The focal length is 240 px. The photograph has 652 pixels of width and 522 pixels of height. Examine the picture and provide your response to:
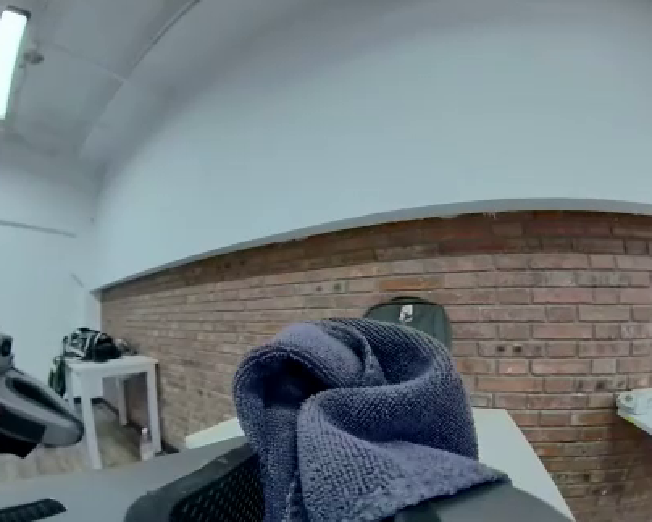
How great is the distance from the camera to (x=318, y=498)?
5.2 centimetres

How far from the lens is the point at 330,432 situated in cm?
6.5

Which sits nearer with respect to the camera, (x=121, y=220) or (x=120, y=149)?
(x=121, y=220)

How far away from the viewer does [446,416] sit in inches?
3.06

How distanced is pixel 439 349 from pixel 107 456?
7.604ft

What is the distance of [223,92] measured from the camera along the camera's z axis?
4.944 ft

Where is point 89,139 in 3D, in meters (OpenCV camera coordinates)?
(-2.789, -1.705, 2.169)

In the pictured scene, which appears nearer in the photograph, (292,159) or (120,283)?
(292,159)

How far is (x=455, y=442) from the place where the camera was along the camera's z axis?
0.252 ft

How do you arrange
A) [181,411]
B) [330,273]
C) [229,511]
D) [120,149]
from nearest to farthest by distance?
1. [229,511]
2. [330,273]
3. [181,411]
4. [120,149]

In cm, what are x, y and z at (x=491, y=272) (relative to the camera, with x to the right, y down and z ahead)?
(57.7, 1.7, 79.9)

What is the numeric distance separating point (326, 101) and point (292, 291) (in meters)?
0.90

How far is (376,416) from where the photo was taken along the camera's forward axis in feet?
0.23

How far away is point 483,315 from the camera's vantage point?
2.538 ft

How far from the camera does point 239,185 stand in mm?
1213

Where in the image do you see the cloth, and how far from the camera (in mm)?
[349, 409], 70 mm

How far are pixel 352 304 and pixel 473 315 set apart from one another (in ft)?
1.47

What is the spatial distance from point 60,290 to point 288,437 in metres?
3.65
